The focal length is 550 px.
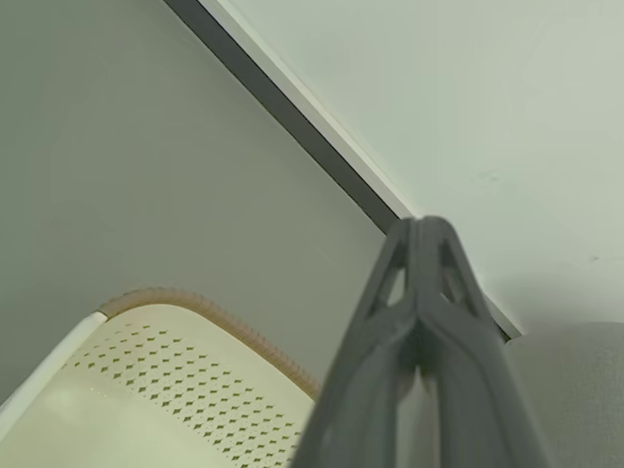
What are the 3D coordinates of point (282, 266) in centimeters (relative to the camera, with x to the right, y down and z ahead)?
(-3.2, 3.8, 68.5)

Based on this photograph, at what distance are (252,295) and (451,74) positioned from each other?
13.78 inches

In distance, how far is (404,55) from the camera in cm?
63.8

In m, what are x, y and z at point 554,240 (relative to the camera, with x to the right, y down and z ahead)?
(0.348, 0.009, 0.739)

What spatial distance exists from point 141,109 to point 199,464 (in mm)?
370

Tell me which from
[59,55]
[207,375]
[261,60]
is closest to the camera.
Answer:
[207,375]

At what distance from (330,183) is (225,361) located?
388 mm

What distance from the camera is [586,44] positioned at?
557 millimetres

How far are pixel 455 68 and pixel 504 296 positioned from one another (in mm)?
394

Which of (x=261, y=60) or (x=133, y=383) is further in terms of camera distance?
(x=261, y=60)

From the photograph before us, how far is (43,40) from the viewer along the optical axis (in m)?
0.577

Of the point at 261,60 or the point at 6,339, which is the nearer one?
the point at 6,339

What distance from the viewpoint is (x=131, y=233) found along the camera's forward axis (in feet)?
1.882

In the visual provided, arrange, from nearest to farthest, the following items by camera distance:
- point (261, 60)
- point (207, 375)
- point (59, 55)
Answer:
point (207, 375)
point (59, 55)
point (261, 60)

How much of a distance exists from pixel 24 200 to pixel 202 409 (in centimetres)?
23.9

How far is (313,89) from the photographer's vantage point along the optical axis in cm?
70.9

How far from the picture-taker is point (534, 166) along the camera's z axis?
676 millimetres

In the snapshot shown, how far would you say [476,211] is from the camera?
75.1cm

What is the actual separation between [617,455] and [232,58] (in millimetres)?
650

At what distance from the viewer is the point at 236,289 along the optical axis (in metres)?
0.633

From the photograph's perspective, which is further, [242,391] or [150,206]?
[150,206]

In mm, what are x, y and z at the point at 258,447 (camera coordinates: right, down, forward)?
(-46, 196, 523)

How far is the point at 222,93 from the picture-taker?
2.337 ft
